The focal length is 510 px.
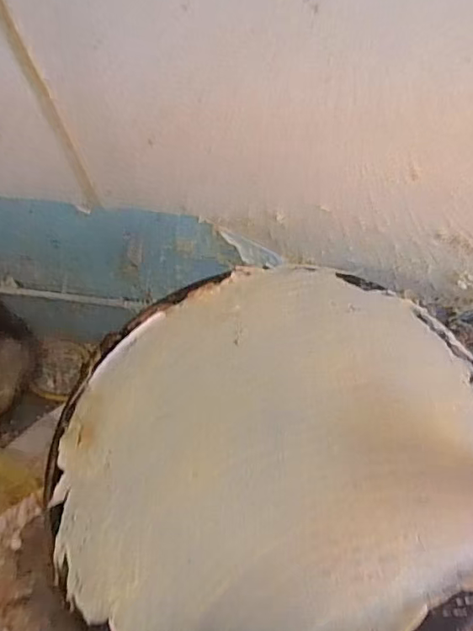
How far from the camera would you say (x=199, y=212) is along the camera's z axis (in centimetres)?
107.5

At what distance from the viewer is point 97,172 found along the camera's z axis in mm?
1052

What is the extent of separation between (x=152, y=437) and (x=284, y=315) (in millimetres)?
266

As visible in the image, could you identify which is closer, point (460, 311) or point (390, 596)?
point (390, 596)

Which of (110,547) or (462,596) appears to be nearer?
(462,596)

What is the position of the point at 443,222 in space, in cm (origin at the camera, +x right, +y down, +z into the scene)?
(38.1, -16.8, 93.9)

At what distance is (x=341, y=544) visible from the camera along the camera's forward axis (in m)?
0.594

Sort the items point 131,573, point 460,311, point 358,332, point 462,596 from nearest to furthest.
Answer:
point 462,596, point 131,573, point 358,332, point 460,311

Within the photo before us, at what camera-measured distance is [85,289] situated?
4.761 ft

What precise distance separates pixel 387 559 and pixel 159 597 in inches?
11.13

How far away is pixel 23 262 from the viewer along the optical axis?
144.2 cm

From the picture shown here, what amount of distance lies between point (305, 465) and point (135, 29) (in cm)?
65.5

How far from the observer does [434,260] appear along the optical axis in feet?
3.347

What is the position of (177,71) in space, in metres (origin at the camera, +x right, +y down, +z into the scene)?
(-0.084, -0.360, 0.833)

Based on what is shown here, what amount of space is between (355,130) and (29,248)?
89.0 centimetres

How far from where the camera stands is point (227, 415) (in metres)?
0.712

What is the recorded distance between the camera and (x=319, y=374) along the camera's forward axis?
0.727m

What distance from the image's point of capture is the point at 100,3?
2.570 ft

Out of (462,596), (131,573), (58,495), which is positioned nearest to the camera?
(462,596)

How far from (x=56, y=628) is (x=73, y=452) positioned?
26.9 centimetres

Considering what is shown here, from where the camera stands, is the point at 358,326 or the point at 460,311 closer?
the point at 358,326

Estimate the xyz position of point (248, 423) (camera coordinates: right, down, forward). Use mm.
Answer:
(18, 151, 701)

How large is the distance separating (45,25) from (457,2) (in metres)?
0.566
